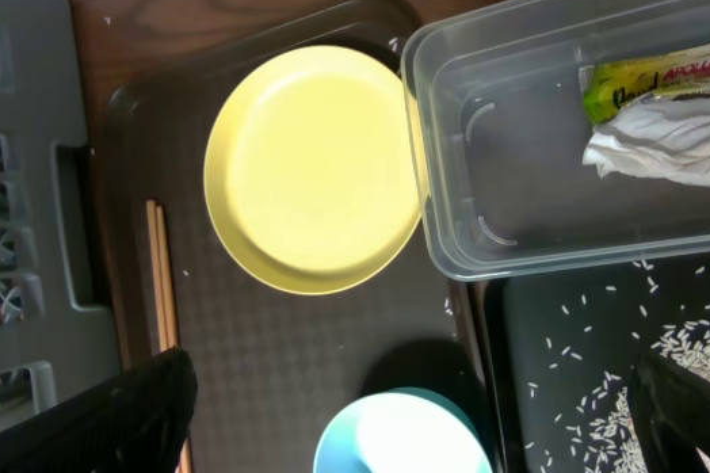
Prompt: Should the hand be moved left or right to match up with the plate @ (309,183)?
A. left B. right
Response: A

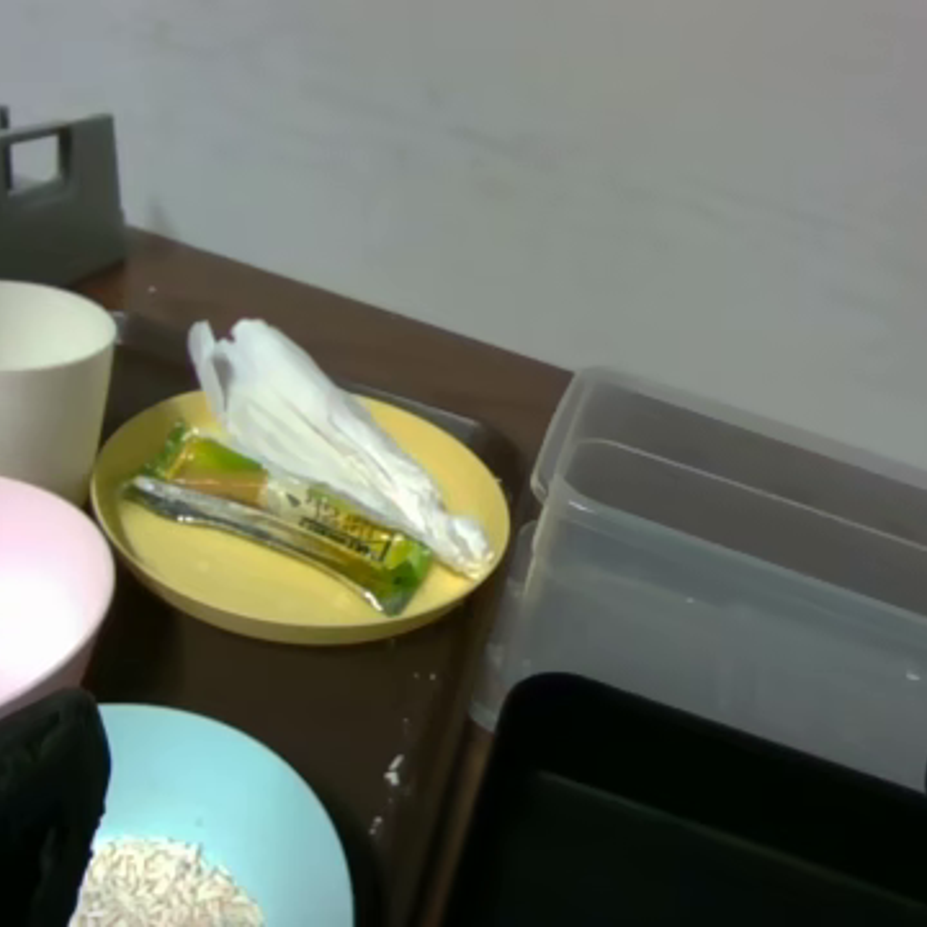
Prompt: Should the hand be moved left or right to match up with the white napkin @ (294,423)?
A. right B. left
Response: B

